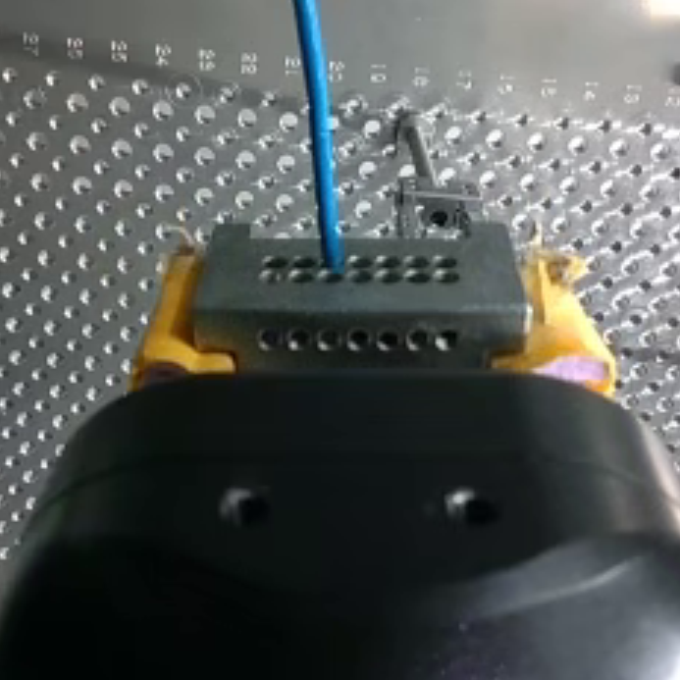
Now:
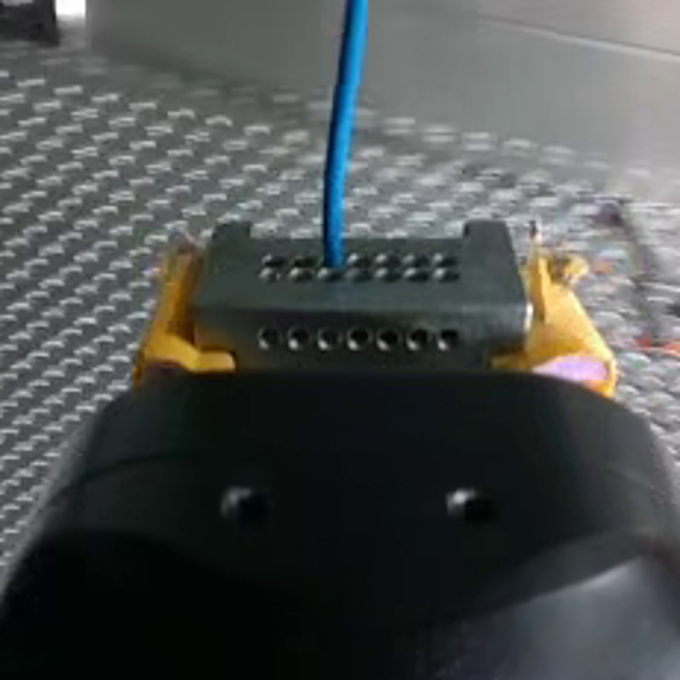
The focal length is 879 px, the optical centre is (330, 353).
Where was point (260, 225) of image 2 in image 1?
[26, 184]
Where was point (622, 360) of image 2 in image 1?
hidden
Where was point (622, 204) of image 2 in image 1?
[404, 115]
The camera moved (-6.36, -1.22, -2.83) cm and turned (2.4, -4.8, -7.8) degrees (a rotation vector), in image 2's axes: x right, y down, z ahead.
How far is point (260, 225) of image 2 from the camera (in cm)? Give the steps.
Same point in image 1: (26, 184)
Lens distortion: small
Without the rotation = (26, 184) rotated by (-2.4, 4.8, 7.8) degrees = (130, 192)
Shift in x = 130 - 260 = -130 px
Pixels from centre = 130 - 330 = -200 px
Depth = (focal length · move right - pixels from centre · move ahead) / shift = (879 · (-6.36) - (-200) · (-2.83)) / (-130) = (-5590.44 - 566) / (-130) = -6156.44 / (-130) = 47.4 cm
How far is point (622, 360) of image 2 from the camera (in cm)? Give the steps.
Same point in image 1: hidden, so can't triangulate
Depth by eye ≈ 48.6 cm
